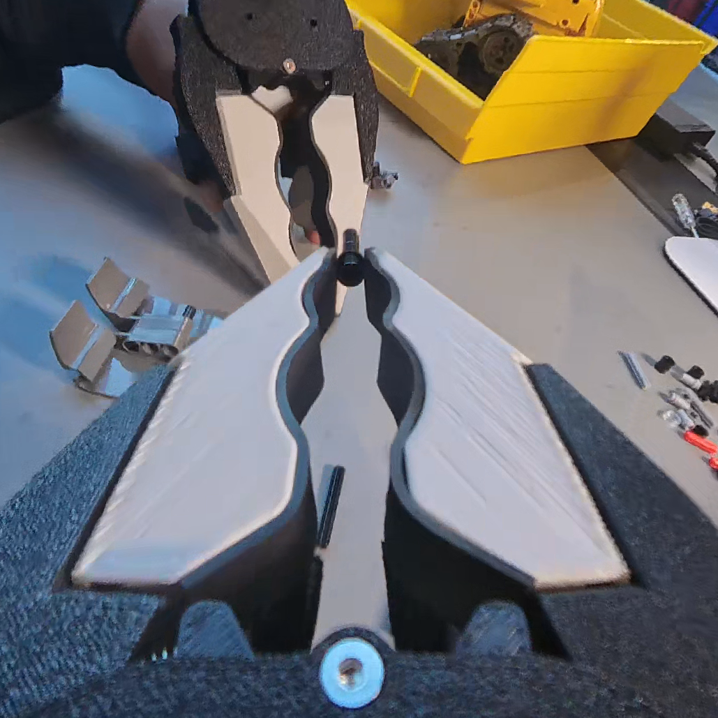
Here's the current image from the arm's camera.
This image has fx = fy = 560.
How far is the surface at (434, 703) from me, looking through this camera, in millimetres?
I'd estimate 53 mm.
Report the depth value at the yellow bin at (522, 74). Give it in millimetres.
I'd say 353 mm.
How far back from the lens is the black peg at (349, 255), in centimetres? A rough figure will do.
Roughly 14 cm from the viewpoint.
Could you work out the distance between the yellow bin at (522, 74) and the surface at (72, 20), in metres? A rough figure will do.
Looks like 0.27 m.
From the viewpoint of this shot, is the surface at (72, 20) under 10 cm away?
No
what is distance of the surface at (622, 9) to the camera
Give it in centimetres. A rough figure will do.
The depth is 53 cm.
